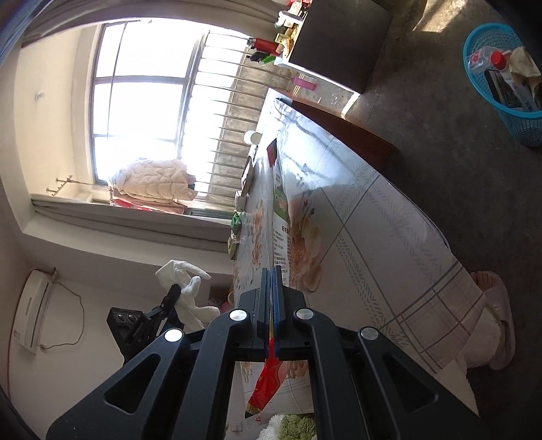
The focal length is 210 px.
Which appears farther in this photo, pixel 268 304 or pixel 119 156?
pixel 119 156

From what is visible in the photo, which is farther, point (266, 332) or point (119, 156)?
point (119, 156)

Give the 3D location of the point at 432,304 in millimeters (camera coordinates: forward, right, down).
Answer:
(88, 97, 48)

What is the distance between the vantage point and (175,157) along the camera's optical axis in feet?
7.206

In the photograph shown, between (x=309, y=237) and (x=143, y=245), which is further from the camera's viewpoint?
(x=143, y=245)

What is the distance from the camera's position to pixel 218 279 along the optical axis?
1.483m

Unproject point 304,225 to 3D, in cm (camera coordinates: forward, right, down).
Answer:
(25.7, 4.5, 0.2)

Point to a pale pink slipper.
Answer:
(500, 294)

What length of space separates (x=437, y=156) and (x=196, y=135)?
2244mm

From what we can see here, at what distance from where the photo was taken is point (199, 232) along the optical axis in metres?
1.531

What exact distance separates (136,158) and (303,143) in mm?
2344

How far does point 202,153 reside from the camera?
2.254 metres

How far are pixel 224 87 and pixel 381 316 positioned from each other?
2.227m

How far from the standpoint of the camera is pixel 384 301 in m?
0.122

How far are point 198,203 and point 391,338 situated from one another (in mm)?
2737

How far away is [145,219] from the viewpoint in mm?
1325

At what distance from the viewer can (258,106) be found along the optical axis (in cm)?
199.5

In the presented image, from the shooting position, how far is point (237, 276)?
631 mm
